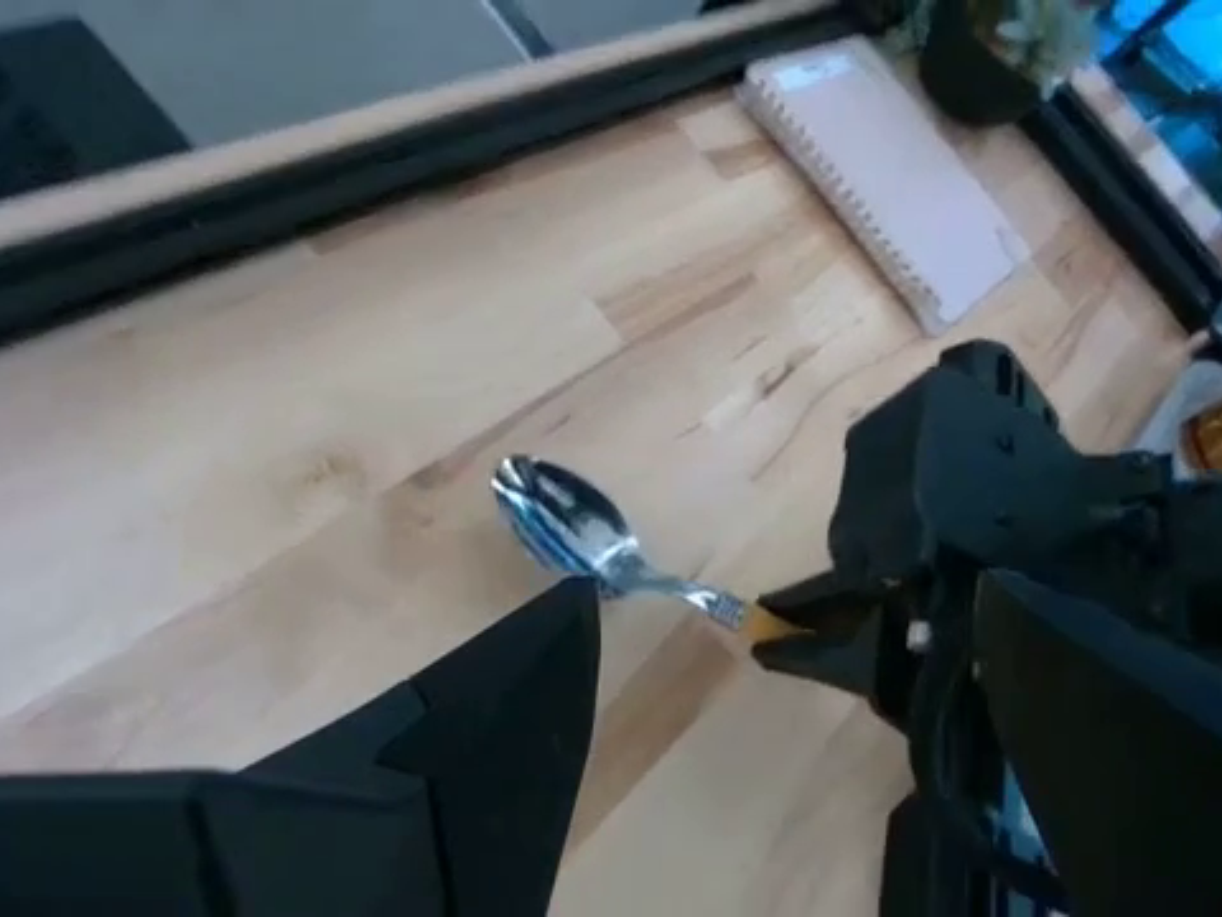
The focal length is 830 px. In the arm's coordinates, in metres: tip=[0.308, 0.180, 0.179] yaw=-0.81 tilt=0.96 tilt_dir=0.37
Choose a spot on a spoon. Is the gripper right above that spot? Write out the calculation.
Spoon: at (576, 533)
Going straight down, the gripper lands at: (452, 789)
Gap right in the image ≈ 0.026 m
Gap up in the image ≈ 0.083 m
Image right, in the arm's axes = (cos(yaw), sin(yaw)) = (cos(-0.81), sin(-0.81)) = (0.689, -0.724)
Image up, in the arm's axes = (-sin(yaw), cos(yaw)) = (0.724, 0.689)
Move = gap right × image right + gap up × image up = 0.026 × (0.689, -0.724) + 0.083 × (0.724, 0.689) = (0.078, 0.038) m
New position = tip + move = (0.308, 0.180) + (0.078, 0.038) = (0.386, 0.218) m
Distance to move = √(0.078² + 0.038²) = 0.087 m
Lined up (within 0.02 m)? 0.087 ≥ 0.02, so no
